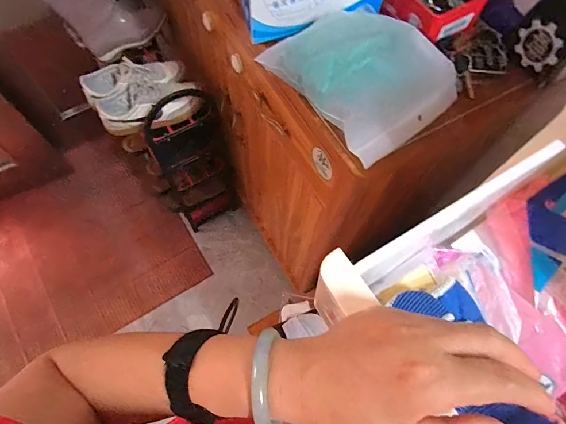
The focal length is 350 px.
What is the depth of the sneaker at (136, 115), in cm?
92.1
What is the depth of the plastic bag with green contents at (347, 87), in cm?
45.1
